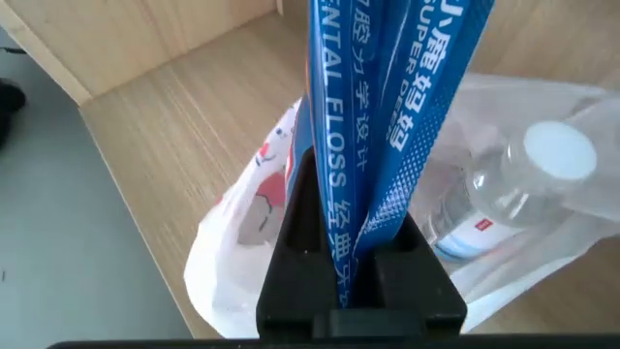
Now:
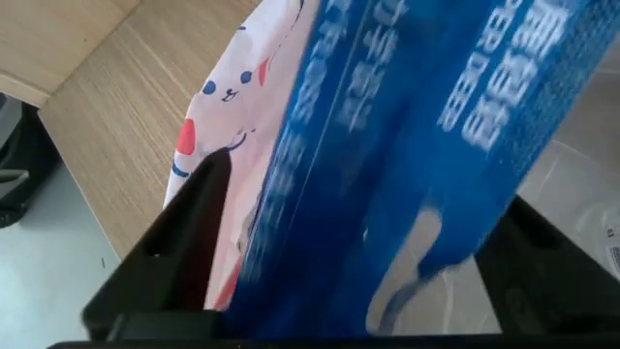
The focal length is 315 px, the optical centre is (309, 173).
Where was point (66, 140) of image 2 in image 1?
[104, 132]
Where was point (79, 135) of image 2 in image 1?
[117, 131]
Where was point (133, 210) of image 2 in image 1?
[153, 187]
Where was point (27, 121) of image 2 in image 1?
out of view
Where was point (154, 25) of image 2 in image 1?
[190, 76]
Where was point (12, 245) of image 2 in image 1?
out of view
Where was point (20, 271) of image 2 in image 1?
out of view
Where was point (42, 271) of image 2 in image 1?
out of view
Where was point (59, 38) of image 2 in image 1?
[116, 65]
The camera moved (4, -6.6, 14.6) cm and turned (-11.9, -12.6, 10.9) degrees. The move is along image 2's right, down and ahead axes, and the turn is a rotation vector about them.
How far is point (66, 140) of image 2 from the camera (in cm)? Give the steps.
In image 1: (104, 132)
Lens distortion: small
Without the rotation = (104, 132) rotated by (11.9, 12.6, -10.9) degrees = (177, 102)
Disparity in x = 177 - 66 = 111 px
Pixels from centre = 177 - 309 = -132 px
Depth = (focal length * move right - pixels from centre * move ahead) / disparity = (315 * 4 - (-132) * 14.6) / 111 = (1260 - (-1927.2)) / 111 = 3187.2 / 111 = 28.7 cm
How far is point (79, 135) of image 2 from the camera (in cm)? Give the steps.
In image 1: (117, 131)
Lens distortion: small
Without the rotation = (117, 131) rotated by (11.9, 12.6, -10.9) degrees = (187, 99)
Disparity in x = 187 - 79 = 108 px
Pixels from centre = 187 - 309 = -122 px
Depth = (focal length * move right - pixels from centre * move ahead) / disparity = (315 * 4 - (-122) * 14.6) / 108 = (1260 - (-1781.2)) / 108 = 3041.2 / 108 = 28.2 cm
